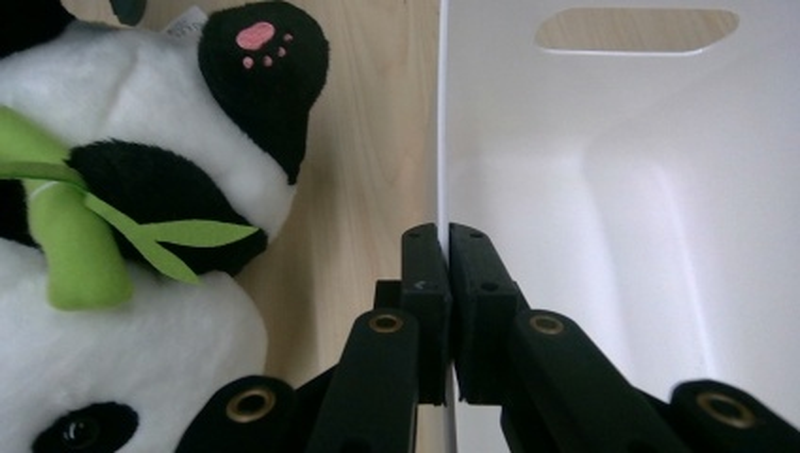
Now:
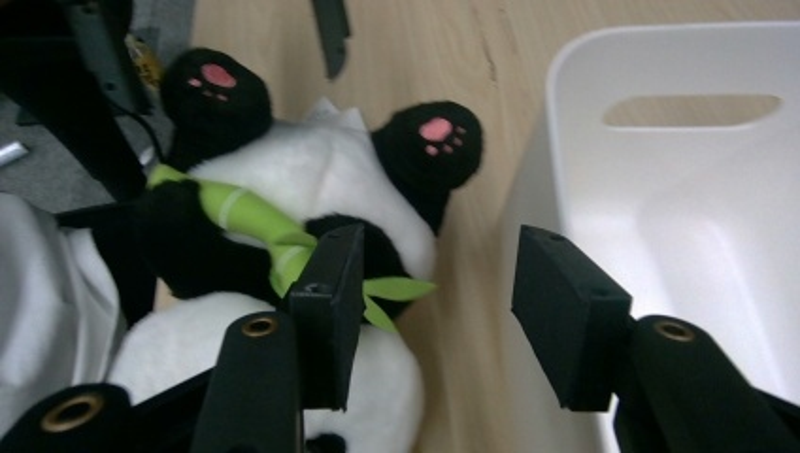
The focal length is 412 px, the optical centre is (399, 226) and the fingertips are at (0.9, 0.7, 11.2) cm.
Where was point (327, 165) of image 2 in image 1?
[123, 79]
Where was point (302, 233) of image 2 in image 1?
[59, 163]
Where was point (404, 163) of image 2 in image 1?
[218, 79]
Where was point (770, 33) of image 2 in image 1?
out of view
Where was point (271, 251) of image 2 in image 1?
[24, 184]
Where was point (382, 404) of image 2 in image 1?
[184, 367]
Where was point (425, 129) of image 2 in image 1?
[244, 35]
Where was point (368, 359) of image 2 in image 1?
[163, 315]
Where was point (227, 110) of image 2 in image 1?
out of view
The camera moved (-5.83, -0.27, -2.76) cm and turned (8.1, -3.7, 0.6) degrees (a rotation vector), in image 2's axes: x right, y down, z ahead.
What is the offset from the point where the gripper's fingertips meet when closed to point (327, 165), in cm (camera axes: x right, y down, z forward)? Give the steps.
Same point in image 1: (123, 79)
Lens distortion: small
Corrected for the turn = (123, 79) rotated by (-8.1, 3.7, -0.6) degrees = (168, 149)
Disparity in x = 168 − 327 = -159 px
Pixels from centre = 168 − 399 = -231 px
Depth = (focal length × move right − pixels from centre × move ahead) / disparity = (412 × (-5.83) − (-231) × (-2.76)) / (-159) = (-2401.96 − 637.56) / (-159) = -3039.52 / (-159) = 19.1 cm
Right of the camera = (x − centre x) × depth / focal length = (327 − 399) × 19.1 / 412 = -3.3 cm
Down from the camera = (y − centre y) × depth / focal length = (165 − 226) × 19.1 / 412 = -2.8 cm
Offset = (right, down, depth) − fingertips = (-3.3, -2.8, 19.1) − (0.9, 0.7, 11.2) = (-4.2, -3.5, 7.9) cm
Between the fingers? no
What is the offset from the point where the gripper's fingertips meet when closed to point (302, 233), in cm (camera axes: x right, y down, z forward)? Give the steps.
Same point in image 1: (59, 163)
Lens distortion: small
Corrected for the turn = (59, 163) rotated by (-8.1, 3.7, -0.6) degrees = (104, 227)
Disparity in x = 104 − 302 = -198 px
Pixels from centre = 104 − 399 = -295 px
Depth = (focal length × move right − pixels from centre × move ahead) / disparity = (412 × (-5.83) − (-295) × (-2.76)) / (-198) = (-2401.96 − 814.2) / (-198) = -3216.16 / (-198) = 16.2 cm
Right of the camera = (x − centre x) × depth / focal length = (302 − 399) × 16.2 / 412 = -3.8 cm
Down from the camera = (y − centre y) × depth / focal length = (233 − 226) × 16.2 / 412 = 0.3 cm
Offset = (right, down, depth) − fingertips = (-3.8, 0.3, 16.2) − (0.9, 0.7, 11.2) = (-4.7, -0.4, 5.0) cm
Between the fingers? no
